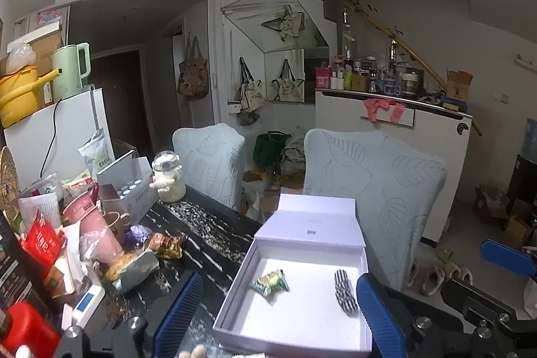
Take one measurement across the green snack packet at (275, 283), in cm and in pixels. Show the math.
True size ≈ 5.7 cm
Edges: (258, 293), (285, 278)
Apparent size = √((285 - 258)² + (293 - 278)²) = 31 px
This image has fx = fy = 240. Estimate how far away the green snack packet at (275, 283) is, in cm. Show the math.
Distance = focal length × true size / apparent size = 240 × 5.7 / 31 = 44.1 cm
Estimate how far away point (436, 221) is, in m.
1.44
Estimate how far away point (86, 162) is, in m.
0.51
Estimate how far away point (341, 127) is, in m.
1.66
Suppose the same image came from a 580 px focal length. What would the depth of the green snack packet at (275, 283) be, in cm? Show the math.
Distance = focal length × true size / apparent size = 580 × 5.7 / 31 = 106.6 cm
